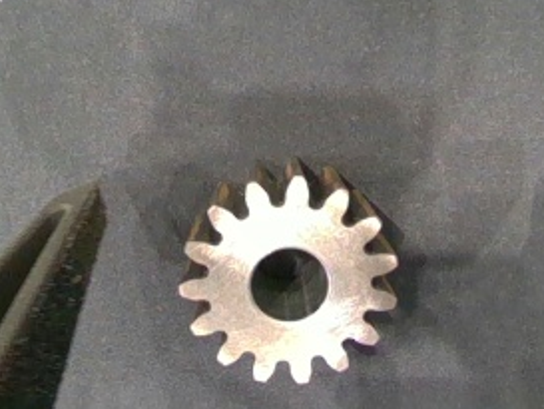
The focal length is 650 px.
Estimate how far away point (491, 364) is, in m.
0.16
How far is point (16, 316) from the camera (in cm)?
8.8
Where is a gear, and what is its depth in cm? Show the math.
Location: (287, 280)
Edges: (202, 302), (385, 241)
Span in the image = √((385 - 202)² + (302 - 241)²) = 193 px
Real span ≈ 3.8 cm
Distance from the camera = focal length · real span / span in the image = 650 · 3.8 / 193 = 12.8 cm
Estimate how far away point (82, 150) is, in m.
0.14
